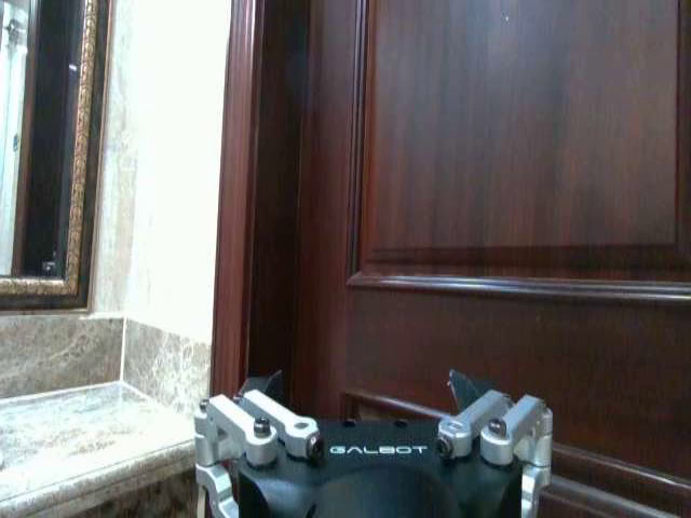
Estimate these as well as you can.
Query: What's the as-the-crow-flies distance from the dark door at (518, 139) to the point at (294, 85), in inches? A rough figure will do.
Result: Roughly 15in.
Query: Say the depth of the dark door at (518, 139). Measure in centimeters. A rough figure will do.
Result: Somewhere near 41cm.
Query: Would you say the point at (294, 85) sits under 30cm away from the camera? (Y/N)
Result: N
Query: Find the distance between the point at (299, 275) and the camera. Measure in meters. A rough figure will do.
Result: 0.62m or so.
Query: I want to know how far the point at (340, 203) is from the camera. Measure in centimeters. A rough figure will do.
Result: Roughly 57cm from the viewpoint.
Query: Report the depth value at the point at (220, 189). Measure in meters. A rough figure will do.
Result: 0.59m or so.
